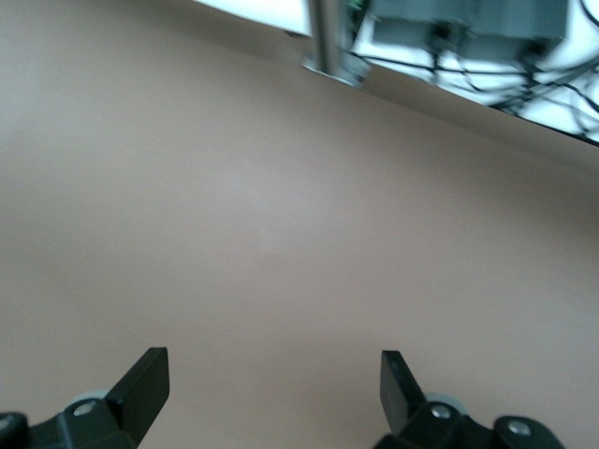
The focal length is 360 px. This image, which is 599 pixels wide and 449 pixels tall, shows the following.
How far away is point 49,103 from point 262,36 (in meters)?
0.347

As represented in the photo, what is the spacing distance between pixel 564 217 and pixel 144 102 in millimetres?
601

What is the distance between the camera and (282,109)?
514mm

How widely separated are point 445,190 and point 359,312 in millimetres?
196

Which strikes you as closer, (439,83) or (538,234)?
(538,234)

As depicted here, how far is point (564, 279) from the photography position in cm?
44.6

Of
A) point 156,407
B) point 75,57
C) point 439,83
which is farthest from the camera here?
point 75,57

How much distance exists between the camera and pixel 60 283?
519 mm

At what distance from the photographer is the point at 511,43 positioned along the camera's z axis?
0.450m

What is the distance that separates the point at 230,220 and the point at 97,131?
0.252m

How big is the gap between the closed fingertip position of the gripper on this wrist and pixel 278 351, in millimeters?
327

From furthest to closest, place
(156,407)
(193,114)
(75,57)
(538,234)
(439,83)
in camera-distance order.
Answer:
1. (75,57)
2. (193,114)
3. (439,83)
4. (538,234)
5. (156,407)

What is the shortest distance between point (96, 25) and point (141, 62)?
0.104m

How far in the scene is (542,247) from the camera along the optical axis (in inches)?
17.83

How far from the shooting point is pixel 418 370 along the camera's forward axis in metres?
0.451

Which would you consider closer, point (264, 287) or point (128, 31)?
point (264, 287)

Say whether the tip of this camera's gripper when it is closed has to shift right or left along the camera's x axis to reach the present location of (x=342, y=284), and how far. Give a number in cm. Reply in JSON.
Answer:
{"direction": "right", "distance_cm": 6.3}

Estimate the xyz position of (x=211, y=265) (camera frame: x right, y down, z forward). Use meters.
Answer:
(-0.125, 0.054, 0.498)

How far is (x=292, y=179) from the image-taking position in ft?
1.640

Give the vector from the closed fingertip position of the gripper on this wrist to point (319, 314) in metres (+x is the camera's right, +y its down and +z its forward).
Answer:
(0.034, 0.056, 0.309)

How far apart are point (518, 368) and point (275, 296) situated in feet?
1.031

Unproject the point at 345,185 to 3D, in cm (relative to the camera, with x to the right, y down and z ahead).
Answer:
(5.9, -5.4, 49.1)

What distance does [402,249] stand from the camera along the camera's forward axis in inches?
18.55

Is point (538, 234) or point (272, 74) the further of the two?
point (272, 74)

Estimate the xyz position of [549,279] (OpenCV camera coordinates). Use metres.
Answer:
(0.309, 0.066, 0.447)

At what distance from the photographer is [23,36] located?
1.895ft

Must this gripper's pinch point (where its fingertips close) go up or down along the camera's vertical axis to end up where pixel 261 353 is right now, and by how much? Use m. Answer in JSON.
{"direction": "down", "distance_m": 0.108}
